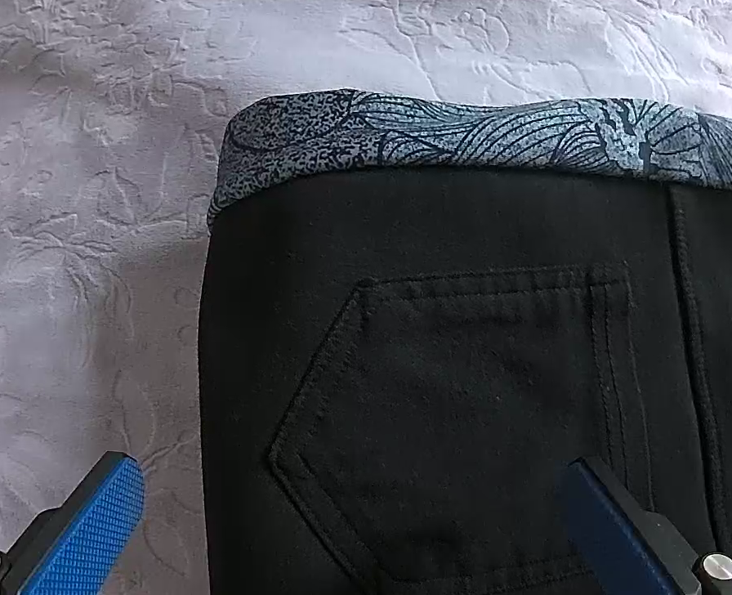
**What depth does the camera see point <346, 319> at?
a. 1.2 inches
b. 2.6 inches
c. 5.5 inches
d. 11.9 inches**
c. 5.5 inches

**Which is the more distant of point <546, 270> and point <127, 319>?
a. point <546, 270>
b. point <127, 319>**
b. point <127, 319>

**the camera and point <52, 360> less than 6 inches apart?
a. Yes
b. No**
b. No

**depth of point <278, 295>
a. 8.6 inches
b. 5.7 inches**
b. 5.7 inches

